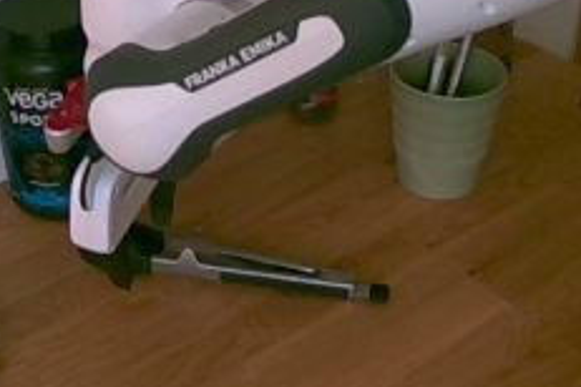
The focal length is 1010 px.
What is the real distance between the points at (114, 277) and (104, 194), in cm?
15.4
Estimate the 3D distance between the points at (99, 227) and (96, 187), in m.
0.04
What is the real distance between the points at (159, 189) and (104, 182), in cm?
17.6
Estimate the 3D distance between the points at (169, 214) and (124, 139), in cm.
32.1
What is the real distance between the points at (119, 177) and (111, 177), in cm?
1.0
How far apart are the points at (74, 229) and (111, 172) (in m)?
0.06
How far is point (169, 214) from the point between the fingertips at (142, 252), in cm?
4.5
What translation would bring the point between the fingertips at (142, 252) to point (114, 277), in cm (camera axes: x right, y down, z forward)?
-2.2, 1.5, -4.4
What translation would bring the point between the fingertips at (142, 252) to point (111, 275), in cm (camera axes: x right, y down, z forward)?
-2.4, 1.3, -4.5
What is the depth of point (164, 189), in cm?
95.1
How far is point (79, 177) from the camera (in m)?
0.79
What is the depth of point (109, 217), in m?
0.79
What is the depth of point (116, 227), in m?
0.81
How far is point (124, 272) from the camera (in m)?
0.89
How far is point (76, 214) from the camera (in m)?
0.80
